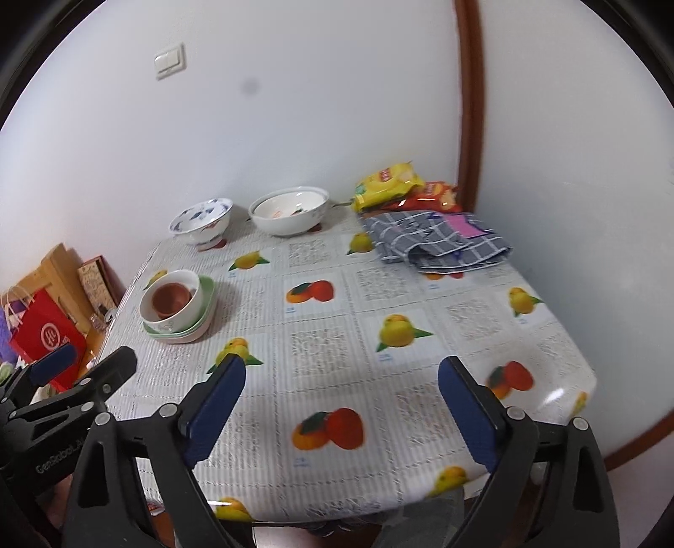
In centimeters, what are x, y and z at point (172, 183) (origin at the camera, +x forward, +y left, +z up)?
(59.0, 49.2, 30.0)

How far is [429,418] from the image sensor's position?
0.891 ft

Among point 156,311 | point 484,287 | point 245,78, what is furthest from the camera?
point 245,78

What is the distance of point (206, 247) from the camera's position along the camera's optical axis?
1.941 feet

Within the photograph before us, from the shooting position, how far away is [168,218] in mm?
646

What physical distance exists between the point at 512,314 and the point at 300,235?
1.578 feet

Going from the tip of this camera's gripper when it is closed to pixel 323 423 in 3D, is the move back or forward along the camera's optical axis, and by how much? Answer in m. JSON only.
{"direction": "forward", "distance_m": 0.149}

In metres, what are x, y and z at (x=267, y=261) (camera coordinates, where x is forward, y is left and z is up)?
(0.529, 0.156, 0.055)

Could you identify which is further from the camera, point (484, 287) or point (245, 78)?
point (245, 78)

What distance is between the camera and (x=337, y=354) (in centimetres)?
35.2

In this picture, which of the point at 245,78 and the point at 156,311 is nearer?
the point at 156,311

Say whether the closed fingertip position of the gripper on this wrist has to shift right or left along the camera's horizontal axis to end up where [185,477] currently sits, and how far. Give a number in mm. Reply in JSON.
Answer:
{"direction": "left", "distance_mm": 41}

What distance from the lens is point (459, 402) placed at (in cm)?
8.9

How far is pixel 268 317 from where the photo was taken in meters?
0.41

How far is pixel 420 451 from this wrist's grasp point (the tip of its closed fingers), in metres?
0.20

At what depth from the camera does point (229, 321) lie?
41.2cm

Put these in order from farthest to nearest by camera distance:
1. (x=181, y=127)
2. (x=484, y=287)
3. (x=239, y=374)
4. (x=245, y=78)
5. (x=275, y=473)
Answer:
(x=181, y=127) > (x=245, y=78) > (x=484, y=287) > (x=275, y=473) > (x=239, y=374)

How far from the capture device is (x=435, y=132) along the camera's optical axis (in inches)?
25.05

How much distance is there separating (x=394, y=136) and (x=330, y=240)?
1.217 ft

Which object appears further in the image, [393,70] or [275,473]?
[393,70]

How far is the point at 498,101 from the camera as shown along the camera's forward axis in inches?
18.35

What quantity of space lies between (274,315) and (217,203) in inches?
16.81

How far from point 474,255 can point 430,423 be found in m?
0.33

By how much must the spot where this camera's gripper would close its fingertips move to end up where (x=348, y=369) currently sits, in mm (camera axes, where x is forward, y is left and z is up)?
(203, -7, -72)

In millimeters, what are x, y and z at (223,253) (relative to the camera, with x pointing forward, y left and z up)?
(573, 284, 81)

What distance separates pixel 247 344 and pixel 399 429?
0.25 m

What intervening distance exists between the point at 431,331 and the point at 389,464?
0.20m
